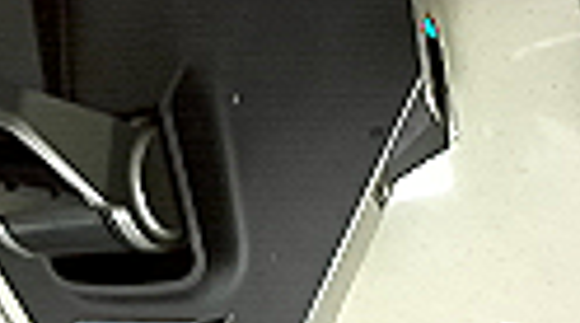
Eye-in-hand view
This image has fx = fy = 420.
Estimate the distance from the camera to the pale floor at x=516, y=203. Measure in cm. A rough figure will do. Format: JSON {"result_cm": 63}
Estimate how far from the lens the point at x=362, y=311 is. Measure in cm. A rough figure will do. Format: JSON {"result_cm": 74}
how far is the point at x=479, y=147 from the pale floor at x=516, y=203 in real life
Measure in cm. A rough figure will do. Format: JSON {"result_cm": 10}
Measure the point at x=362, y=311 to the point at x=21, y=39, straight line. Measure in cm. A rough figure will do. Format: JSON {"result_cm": 64}
